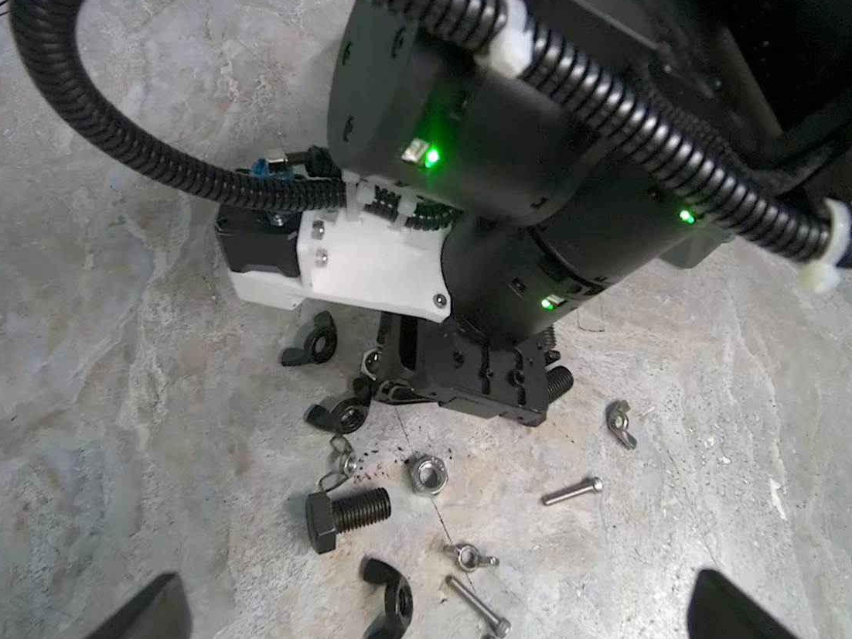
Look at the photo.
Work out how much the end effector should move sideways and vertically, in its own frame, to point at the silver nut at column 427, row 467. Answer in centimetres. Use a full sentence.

It's 0.8 centimetres to the left and 12.4 centimetres down in the gripper's frame.

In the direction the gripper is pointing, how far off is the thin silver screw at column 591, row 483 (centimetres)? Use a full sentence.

The approach depth from the fingertips to the thin silver screw at column 591, row 483 is about 15.8 centimetres.

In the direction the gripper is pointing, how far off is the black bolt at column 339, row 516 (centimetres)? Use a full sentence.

The approach depth from the fingertips to the black bolt at column 339, row 516 is about 12.2 centimetres.

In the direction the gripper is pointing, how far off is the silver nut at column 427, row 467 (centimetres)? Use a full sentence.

The approach depth from the fingertips to the silver nut at column 427, row 467 is about 15.4 centimetres.

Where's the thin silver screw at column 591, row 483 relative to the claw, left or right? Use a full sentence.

To line up with the thin silver screw at column 591, row 483, the gripper must shift right.

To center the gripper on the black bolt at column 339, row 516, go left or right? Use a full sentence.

To center on the black bolt at column 339, row 516, the arm must translate left.

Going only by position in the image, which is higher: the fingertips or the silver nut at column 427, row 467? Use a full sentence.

In the image, the silver nut at column 427, row 467 appears higher than the fingertips.

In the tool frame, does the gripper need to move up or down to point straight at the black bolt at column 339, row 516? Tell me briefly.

Move down.

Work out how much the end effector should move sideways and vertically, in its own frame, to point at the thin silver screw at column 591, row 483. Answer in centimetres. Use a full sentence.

It's 8.7 centimetres to the right and 14.0 centimetres down in the gripper's frame.

